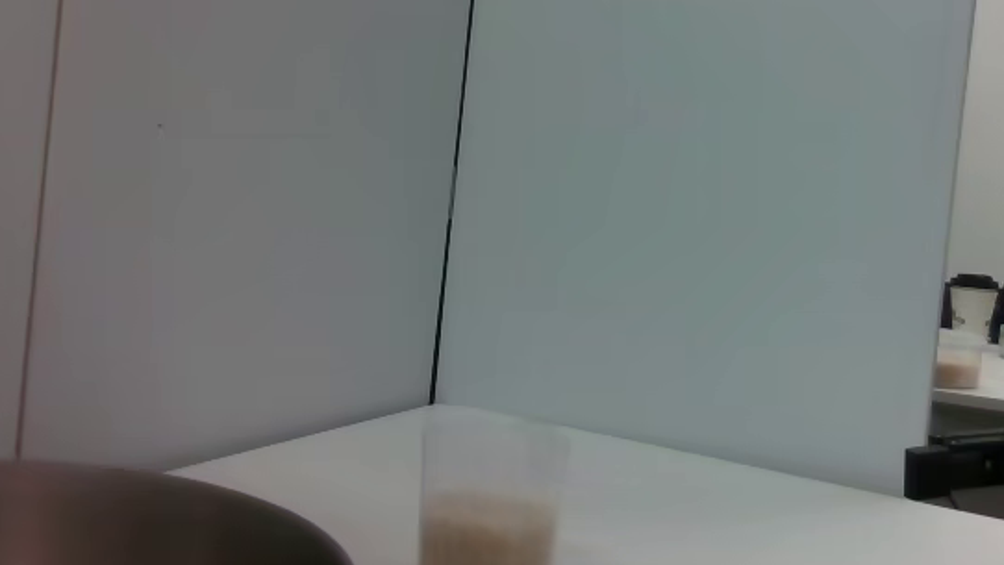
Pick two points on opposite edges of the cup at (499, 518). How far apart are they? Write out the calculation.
Actual size ≈ 6.1 cm
Endpoints: (421, 508), (557, 527)
Size in the image = sqrt((557 - 421)^2 + (527 - 508)^2) = 137 px
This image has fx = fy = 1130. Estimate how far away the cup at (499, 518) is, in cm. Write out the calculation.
Depth = focal length * actual size / size in the image = 1130 * 6.1 / 137 = 50.3 cm
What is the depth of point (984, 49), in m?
2.280
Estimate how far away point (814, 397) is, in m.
0.825
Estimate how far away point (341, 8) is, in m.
0.789
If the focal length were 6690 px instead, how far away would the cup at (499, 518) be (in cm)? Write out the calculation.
Depth = focal length * actual size / size in the image = 6690 * 6.1 / 137 = 297.9 cm
